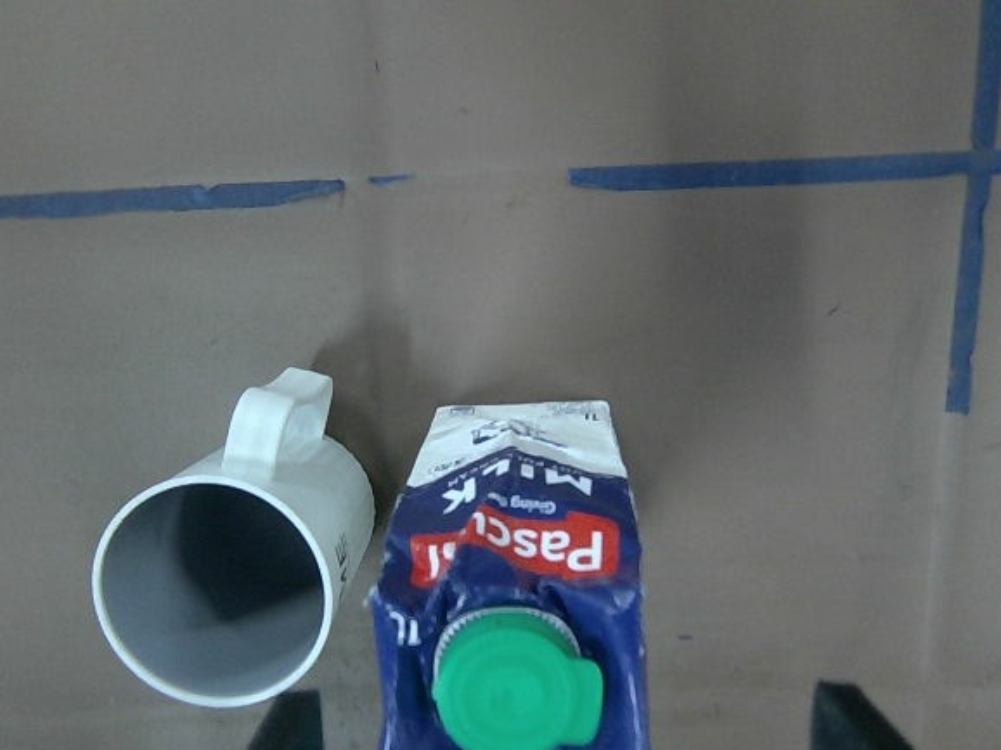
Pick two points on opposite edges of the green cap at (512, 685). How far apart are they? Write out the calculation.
True size ≈ 3.5 cm
Edges: (433, 685), (601, 685)
Size in the image = 601 - 433 = 168 px
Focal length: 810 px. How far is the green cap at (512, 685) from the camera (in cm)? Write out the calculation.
Distance = focal length · true size / size in the image = 810 · 3.5 / 168 = 16.9 cm
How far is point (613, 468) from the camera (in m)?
0.244
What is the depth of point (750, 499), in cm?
36.0
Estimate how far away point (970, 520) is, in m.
0.360
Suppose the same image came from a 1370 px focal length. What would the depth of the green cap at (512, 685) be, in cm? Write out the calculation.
Distance = focal length · true size / size in the image = 1370 · 3.5 / 168 = 28.5 cm
